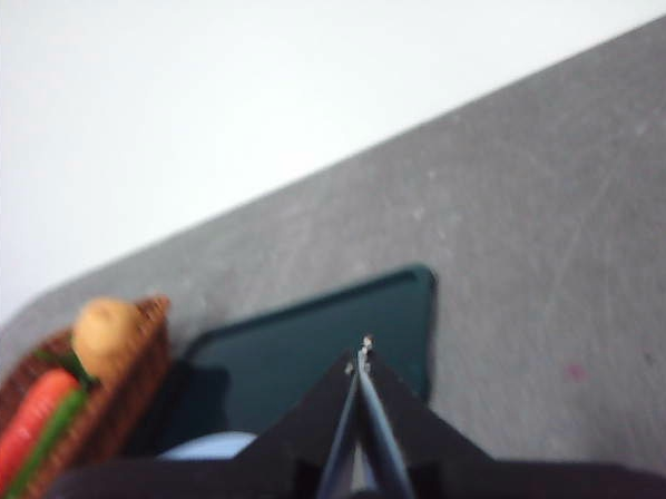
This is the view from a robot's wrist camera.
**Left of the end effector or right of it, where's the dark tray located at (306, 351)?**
left

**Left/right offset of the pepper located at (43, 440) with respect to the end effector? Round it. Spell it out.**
left by twenty-seven centimetres

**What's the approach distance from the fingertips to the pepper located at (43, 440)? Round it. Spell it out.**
twenty-five centimetres

